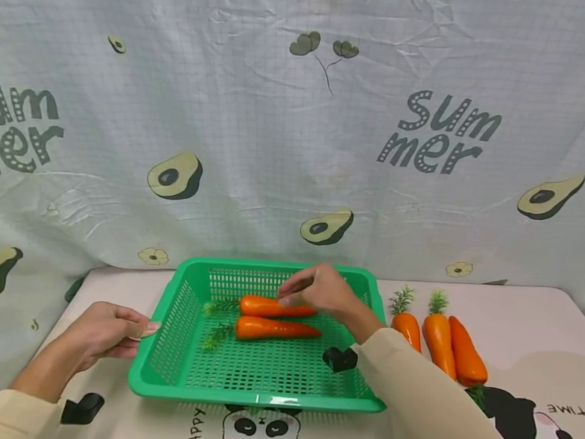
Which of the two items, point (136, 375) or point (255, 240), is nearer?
point (136, 375)

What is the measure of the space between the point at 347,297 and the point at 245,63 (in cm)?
36.0

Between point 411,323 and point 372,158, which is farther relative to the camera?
point 411,323

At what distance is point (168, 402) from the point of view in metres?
0.521

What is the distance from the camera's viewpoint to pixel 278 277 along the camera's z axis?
25.49 inches

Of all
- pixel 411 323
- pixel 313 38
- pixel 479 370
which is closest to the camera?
pixel 313 38

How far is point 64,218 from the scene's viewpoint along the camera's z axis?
564 mm

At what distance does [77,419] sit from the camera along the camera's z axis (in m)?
0.402

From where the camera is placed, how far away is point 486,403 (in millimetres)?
535

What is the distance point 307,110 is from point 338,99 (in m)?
0.045

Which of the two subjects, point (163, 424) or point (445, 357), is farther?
point (445, 357)

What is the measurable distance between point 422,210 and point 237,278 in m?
0.353

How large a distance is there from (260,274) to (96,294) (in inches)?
12.29

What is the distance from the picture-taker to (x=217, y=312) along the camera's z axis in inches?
25.07

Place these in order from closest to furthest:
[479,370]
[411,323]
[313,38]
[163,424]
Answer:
[313,38] → [163,424] → [479,370] → [411,323]

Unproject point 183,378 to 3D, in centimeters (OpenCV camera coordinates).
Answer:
(-16.8, 27.4, 54.7)

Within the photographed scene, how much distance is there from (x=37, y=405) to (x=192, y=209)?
35.3 cm

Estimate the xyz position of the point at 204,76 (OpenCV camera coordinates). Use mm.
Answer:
(-110, -198, 451)

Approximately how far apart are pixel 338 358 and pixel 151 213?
400mm

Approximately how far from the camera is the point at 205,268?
637 mm

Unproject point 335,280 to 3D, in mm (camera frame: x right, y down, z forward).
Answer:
(61, 98, 510)

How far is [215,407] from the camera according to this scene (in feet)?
1.700

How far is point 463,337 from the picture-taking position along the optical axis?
0.612 meters
